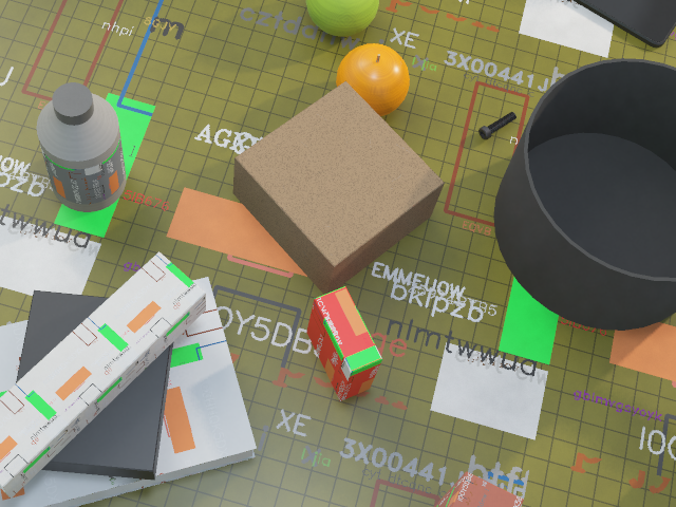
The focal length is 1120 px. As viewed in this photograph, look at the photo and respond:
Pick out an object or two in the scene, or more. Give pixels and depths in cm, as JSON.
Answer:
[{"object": "bottle", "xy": [81, 148], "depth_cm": 85.7}, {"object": "pot", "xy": [630, 193], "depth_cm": 100.0}, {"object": "box", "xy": [343, 343], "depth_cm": 83.7}]

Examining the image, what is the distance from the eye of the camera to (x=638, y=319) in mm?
925

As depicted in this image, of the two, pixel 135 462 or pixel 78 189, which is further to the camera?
pixel 78 189

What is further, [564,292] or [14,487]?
[564,292]

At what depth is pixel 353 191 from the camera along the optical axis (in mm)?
903

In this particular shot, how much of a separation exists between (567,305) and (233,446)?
299 millimetres

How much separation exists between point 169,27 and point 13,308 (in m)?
0.302

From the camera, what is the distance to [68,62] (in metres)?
0.999

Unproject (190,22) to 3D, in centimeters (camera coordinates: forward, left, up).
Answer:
(103.1, 13.6, 21.3)

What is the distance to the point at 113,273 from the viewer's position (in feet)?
3.023

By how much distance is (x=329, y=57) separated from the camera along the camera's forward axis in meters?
1.031

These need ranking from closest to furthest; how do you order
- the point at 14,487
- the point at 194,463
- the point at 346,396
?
the point at 14,487 < the point at 194,463 < the point at 346,396

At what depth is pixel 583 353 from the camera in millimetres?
937

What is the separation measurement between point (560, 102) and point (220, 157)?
297 millimetres

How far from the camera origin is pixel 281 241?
937mm

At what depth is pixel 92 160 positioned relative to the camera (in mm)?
865

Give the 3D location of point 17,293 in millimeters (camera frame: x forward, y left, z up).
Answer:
(906, 261, -32)

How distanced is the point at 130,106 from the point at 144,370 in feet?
0.890
